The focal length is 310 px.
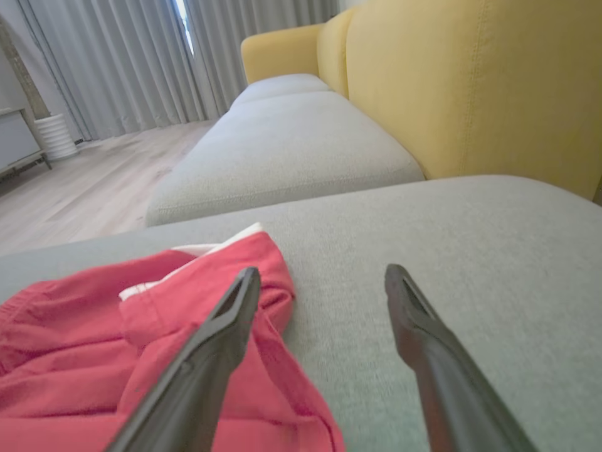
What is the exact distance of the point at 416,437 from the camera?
14.1 centimetres

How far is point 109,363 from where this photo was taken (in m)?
0.193

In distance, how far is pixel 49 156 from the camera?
2.848 metres

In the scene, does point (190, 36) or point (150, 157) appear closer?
point (150, 157)

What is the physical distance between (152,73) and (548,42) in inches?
145.18

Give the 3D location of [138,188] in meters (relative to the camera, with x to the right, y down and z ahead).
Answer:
(-0.910, -0.206, 1.800)

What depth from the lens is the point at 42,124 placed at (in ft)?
8.912

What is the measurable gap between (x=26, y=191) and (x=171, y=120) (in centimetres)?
171.0

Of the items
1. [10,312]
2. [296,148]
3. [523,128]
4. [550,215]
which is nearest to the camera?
[10,312]

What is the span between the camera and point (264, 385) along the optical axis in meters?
0.149

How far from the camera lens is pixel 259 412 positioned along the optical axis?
0.146m

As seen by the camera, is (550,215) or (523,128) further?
(523,128)

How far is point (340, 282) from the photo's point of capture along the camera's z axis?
0.245 m

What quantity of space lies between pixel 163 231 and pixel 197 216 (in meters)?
0.187

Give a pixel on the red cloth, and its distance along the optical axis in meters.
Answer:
(74, 351), 0.194 meters

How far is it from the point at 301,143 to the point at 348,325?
539mm

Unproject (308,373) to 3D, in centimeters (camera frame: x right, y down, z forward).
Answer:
(0.4, 8.9, 17.9)

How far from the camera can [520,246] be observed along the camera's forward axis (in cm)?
25.9
